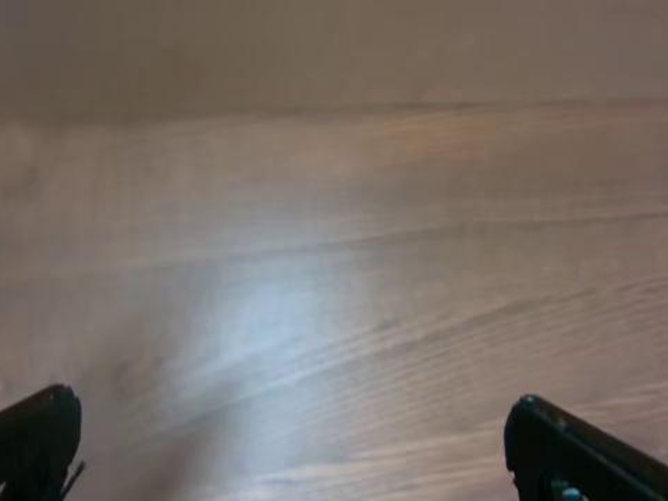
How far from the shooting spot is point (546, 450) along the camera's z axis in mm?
85

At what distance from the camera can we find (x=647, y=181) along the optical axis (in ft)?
2.120

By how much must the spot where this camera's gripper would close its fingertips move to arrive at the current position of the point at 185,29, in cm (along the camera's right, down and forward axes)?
(-11.1, -21.2, 25.9)

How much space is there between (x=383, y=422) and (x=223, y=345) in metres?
0.177

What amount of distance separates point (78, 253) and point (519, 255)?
19.13 inches

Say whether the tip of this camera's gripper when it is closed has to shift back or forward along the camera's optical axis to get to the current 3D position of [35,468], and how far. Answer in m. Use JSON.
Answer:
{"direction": "back", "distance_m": 0.018}

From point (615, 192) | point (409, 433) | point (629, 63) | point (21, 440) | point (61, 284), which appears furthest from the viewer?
point (615, 192)

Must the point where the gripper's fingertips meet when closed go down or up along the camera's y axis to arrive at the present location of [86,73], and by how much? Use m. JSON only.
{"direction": "up", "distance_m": 0.190}

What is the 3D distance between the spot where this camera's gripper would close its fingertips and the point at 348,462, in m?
0.382

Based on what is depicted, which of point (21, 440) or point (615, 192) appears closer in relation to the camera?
point (21, 440)

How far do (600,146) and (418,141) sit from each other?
27.1 centimetres

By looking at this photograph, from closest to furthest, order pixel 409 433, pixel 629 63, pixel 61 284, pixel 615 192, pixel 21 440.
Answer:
1. pixel 21 440
2. pixel 61 284
3. pixel 409 433
4. pixel 629 63
5. pixel 615 192

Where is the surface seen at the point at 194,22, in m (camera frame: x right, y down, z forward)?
(-0.111, -0.181, 0.349)

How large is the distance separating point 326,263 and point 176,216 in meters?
0.164

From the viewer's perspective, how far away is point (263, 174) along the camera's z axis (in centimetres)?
49.2

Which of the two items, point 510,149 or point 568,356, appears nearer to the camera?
point 568,356

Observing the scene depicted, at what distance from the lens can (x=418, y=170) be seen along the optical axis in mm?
549

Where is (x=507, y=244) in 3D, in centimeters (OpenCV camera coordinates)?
(20.4, -0.7, 55.5)

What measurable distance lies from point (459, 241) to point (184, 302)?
316 mm

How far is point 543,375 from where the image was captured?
1.709 feet

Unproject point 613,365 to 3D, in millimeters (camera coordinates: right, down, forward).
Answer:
(323, 134, 550)

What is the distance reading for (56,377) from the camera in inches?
15.07

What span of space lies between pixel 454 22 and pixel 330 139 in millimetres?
174

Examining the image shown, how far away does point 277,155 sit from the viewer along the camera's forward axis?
0.503 meters

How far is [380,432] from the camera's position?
453mm

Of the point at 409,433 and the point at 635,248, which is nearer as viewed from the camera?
the point at 409,433

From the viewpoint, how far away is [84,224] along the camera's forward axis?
42.4 cm
